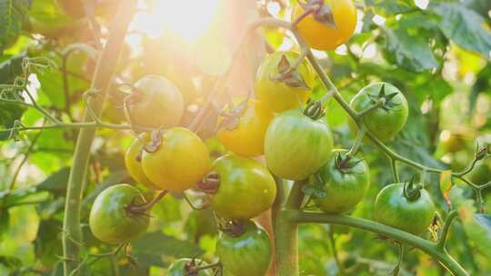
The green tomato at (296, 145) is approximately 58 millimetres in width.
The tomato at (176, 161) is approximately 57 millimetres in width.
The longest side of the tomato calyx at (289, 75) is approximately 34 millimetres.
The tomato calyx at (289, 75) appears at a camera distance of 817 millimetres.
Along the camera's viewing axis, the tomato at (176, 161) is 816 millimetres out.
